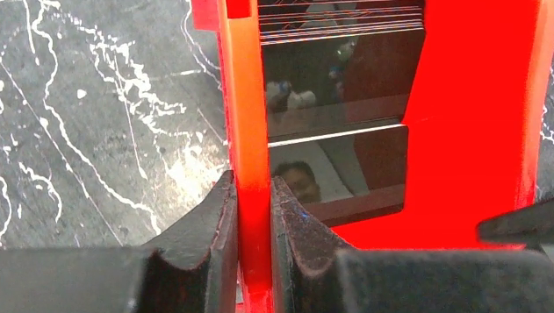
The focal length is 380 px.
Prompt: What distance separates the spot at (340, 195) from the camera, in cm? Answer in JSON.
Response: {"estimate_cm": 19.9}

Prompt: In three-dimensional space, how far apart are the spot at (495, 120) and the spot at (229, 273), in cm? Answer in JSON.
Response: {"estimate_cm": 12.8}

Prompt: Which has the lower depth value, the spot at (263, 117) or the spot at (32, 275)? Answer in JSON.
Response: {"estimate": "spot at (32, 275)"}

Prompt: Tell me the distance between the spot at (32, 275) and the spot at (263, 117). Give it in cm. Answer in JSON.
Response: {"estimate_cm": 8.8}

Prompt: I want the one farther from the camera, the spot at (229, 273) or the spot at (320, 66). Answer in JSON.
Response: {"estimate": "spot at (320, 66)"}

